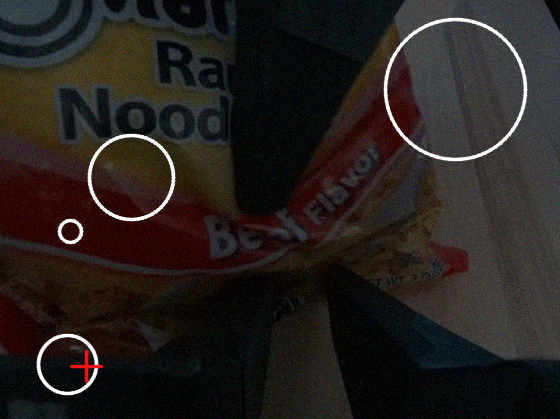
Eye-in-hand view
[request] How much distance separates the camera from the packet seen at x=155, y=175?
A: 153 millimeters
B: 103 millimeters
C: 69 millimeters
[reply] C: 69 millimeters
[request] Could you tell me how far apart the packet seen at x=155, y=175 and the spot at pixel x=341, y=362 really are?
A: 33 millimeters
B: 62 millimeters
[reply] B: 62 millimeters
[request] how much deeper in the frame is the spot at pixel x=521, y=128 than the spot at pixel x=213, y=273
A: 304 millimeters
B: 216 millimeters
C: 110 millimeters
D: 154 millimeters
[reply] C: 110 millimeters
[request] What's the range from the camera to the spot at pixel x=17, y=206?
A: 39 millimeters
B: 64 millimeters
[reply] B: 64 millimeters
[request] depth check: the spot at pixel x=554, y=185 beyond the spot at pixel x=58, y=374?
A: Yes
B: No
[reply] A: Yes
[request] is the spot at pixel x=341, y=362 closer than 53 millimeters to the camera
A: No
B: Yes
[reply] A: No
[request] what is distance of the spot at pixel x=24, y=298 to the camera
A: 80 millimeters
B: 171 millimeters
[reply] A: 80 millimeters
